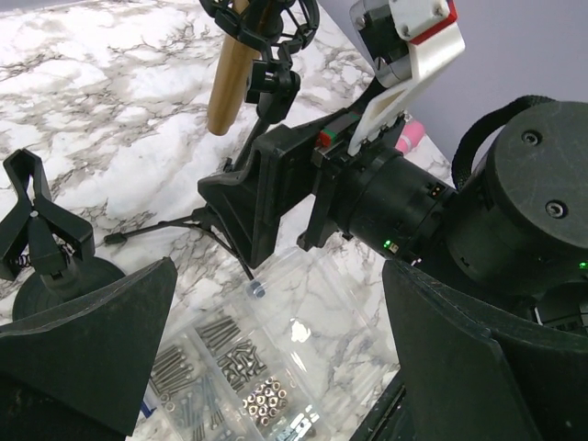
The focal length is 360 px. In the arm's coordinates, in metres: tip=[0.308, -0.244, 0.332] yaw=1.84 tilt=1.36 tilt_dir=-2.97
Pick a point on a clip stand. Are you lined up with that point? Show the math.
Clip stand: pixel (38, 230)
Spot straight below the gripper: (178, 353)
Offset right in the image ≈ -0.110 m
Offset up in the image ≈ 0.034 m
Image right, in the arm's axes = (cos(yaw), sin(yaw)) = (cos(1.84), sin(1.84)) = (-0.266, 0.964)
Image up, in the arm's axes = (-sin(yaw), cos(yaw)) = (-0.964, -0.266)
Move = offset right × image right + offset up × image up = -0.110 × (-0.266, 0.964) + 0.034 × (-0.964, -0.266) = (-0.004, -0.115) m
New position = tip + move = (0.308, -0.244) + (-0.004, -0.115) = (0.304, -0.359) m
Length of the move = √((-0.004)² + (-0.115)²) = 0.115 m
Lined up (within 0.02 m)? 0.115 ≥ 0.02, so no
